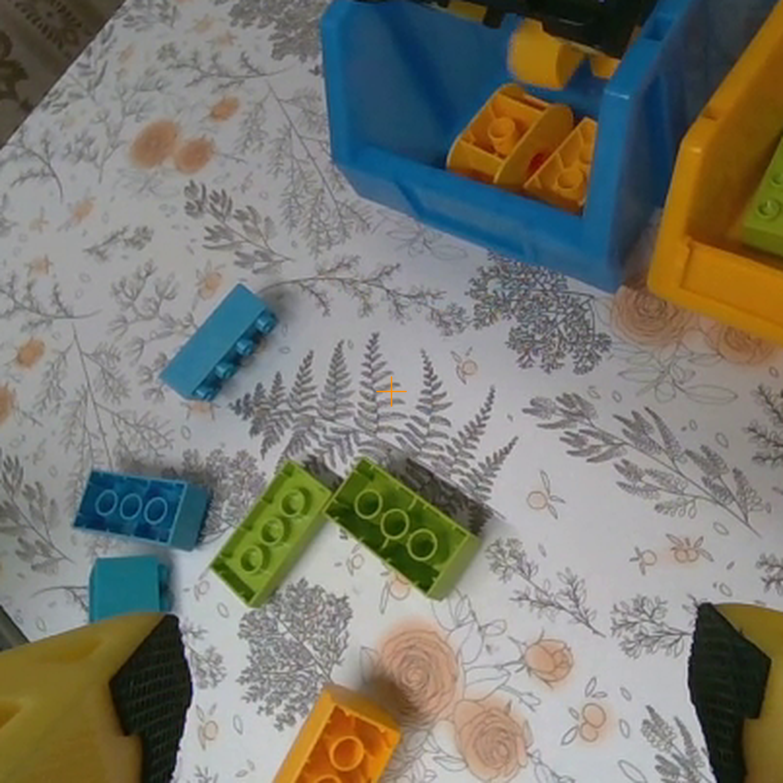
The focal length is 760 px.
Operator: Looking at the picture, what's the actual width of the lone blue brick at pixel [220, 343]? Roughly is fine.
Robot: ~0.03 m
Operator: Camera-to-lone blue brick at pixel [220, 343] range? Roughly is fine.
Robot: ~0.39 m
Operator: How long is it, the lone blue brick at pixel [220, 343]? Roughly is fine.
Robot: ~0.06 m
